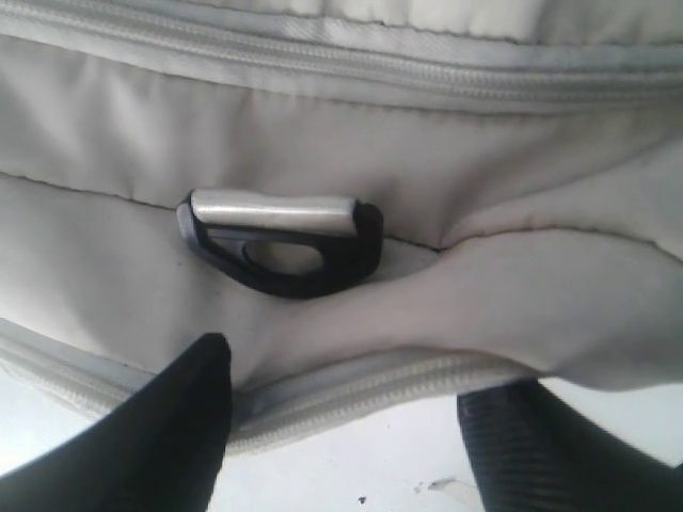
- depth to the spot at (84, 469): 6.8 cm
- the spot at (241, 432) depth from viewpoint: 10.9 cm
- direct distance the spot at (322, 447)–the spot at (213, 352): 19.8 cm
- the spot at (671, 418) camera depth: 22.4 cm
